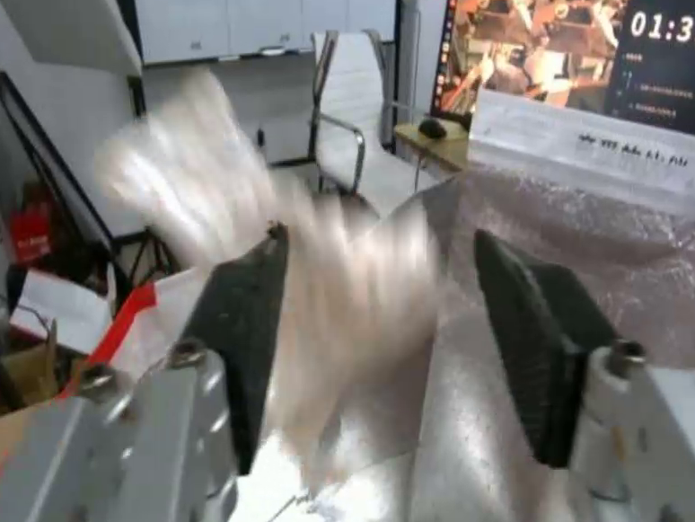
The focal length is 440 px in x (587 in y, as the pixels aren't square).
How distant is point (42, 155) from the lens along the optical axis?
2.354m

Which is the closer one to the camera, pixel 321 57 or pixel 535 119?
pixel 535 119

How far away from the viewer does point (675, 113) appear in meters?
1.007

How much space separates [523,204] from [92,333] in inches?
70.09

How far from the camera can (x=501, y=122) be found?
235 mm

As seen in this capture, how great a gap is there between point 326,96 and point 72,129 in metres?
1.414

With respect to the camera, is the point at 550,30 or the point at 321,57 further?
the point at 321,57

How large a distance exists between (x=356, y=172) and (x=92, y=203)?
1.610 m

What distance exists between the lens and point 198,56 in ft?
7.980

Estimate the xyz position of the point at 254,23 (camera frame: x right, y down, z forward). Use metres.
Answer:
(-0.542, -1.040, 2.555)

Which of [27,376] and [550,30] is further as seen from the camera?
[27,376]

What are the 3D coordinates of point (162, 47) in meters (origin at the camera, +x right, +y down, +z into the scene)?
(-0.982, -0.855, 2.333)

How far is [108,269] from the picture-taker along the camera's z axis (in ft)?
7.180

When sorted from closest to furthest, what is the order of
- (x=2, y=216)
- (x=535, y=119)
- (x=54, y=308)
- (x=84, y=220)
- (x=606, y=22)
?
1. (x=535, y=119)
2. (x=606, y=22)
3. (x=54, y=308)
4. (x=2, y=216)
5. (x=84, y=220)

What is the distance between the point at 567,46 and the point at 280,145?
2251 millimetres

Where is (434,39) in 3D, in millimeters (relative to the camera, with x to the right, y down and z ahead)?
(638, -1225, 3200)

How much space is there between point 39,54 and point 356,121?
1.458m

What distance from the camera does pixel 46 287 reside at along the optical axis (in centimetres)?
161.3

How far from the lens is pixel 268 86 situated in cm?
288.9

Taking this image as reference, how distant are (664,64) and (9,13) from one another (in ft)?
6.292

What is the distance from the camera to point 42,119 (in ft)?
7.659

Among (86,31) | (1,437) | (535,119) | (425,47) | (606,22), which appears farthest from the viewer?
(425,47)

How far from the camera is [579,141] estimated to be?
0.217 metres
